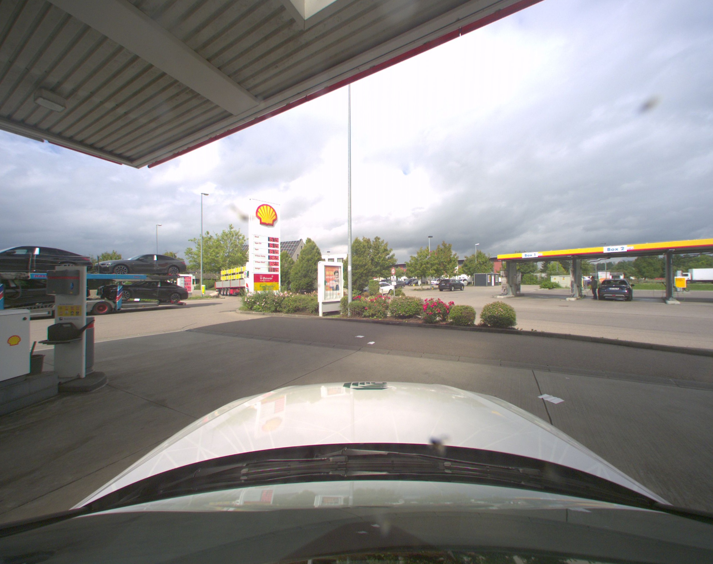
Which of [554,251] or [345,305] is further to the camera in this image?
[554,251]

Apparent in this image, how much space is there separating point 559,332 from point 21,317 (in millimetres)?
12014

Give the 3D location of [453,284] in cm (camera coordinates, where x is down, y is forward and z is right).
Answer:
(59, 3533, 1214)

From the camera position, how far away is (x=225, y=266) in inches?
2871

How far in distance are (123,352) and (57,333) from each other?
285cm

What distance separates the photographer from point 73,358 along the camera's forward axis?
4254mm

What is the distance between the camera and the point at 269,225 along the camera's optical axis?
1778 centimetres

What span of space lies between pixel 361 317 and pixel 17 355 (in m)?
9.51

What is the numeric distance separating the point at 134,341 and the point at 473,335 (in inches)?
383

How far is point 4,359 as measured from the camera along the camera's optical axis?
126 inches

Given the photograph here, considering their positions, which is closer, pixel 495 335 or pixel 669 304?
pixel 495 335

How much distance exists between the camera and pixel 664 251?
1804cm

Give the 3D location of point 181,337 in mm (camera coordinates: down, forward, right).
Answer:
(1762, 8352, -5638)

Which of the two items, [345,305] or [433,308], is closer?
[433,308]

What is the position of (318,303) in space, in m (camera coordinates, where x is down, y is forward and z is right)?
(1.17, 13.97, -2.23)

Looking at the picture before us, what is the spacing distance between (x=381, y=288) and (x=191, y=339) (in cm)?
1876

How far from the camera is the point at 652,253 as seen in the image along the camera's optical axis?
20.5m

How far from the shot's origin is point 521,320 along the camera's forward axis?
445 inches

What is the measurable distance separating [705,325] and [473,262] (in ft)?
141

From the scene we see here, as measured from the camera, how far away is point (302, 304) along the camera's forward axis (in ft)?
45.5

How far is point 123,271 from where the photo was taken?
16.2 meters

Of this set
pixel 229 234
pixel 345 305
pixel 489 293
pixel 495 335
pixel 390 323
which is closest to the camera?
pixel 495 335

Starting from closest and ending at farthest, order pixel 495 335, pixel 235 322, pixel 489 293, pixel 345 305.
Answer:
pixel 495 335 < pixel 235 322 < pixel 345 305 < pixel 489 293
